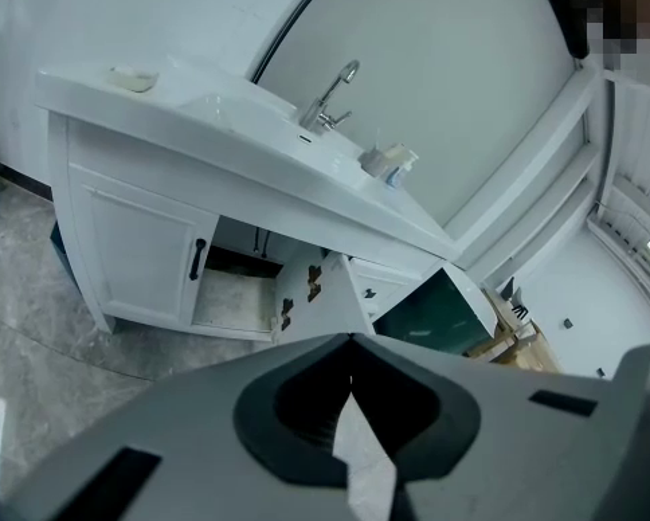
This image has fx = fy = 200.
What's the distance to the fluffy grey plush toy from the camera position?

I can't tell, because I don't see any fluffy grey plush toy.

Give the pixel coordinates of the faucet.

314,113

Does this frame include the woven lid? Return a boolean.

False

